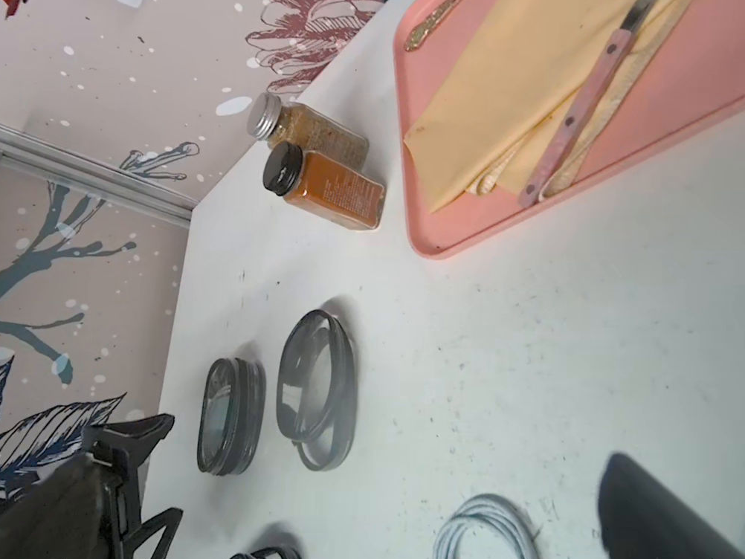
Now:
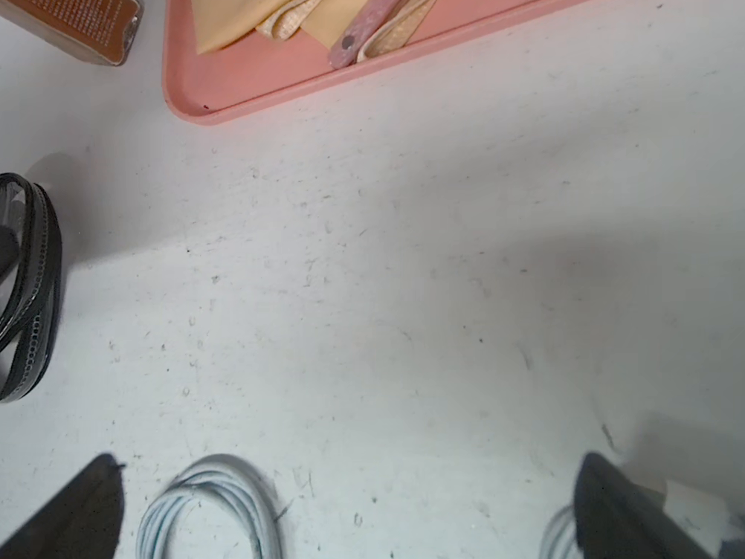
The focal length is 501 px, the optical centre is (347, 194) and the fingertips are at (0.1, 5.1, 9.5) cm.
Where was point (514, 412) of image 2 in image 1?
[700, 436]
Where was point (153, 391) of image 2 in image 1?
[429, 452]
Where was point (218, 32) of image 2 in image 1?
[440, 196]
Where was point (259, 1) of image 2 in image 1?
[465, 171]
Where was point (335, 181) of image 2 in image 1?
[537, 285]
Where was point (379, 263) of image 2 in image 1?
[579, 340]
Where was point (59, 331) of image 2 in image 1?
[358, 416]
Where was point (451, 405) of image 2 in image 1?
[652, 437]
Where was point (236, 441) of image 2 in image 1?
[494, 483]
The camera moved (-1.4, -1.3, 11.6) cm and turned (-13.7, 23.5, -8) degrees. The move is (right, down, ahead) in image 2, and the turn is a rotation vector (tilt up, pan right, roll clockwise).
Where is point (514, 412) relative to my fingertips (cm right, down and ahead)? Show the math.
In image 1: (700, 436)
Lens distortion: small
Corrected for the turn = (700, 436) rotated by (13.7, -23.5, 8) degrees = (416, 299)
Shift in y = 299 - 412 = -113 px
Pixels from centre = 299 - 194 = 105 px
Depth = (focal length * move down - pixels from centre * move ahead) / shift = (501 * (-1.3) - 105 * 11.6) / (-113) = (-651.3 - 1218) / (-113) = -1869.3 / (-113) = 16.5 cm
Right of the camera ~ 5.5 cm
Down from the camera ~ 6.7 cm
Offset = (right, down, depth) - fingertips = (5.5, 6.7, 16.5) - (0.1, 5.1, 9.5) = (5.4, 1.6, 7.0) cm
If I closed now, would that point be between the fingertips? no
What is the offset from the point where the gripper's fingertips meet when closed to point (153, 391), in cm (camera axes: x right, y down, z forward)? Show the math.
In image 1: (429, 452)
Lens distortion: small, but non-square pixels can throw off triangulation
Depth by eye ~ 23.7 cm
Right of the camera ~ -9.2 cm
Down from the camera ~ 8.7 cm
Offset = (right, down, depth) - fingertips = (-9.2, 8.7, 23.7) - (0.1, 5.1, 9.5) = (-9.3, 3.6, 14.2) cm
If I closed now, would that point be between the fingertips? no
